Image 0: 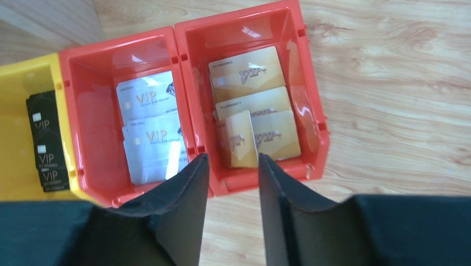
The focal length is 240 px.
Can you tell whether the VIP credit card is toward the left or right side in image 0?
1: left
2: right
1
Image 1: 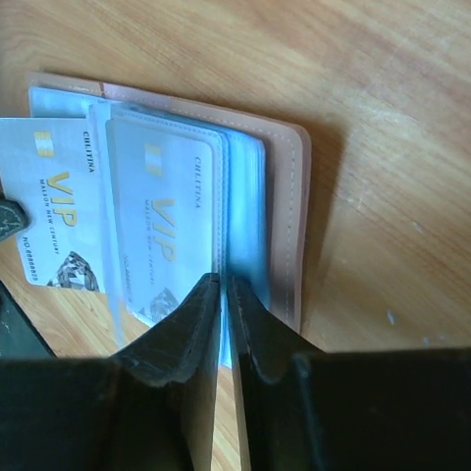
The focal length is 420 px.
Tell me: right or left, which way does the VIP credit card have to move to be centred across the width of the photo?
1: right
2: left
1
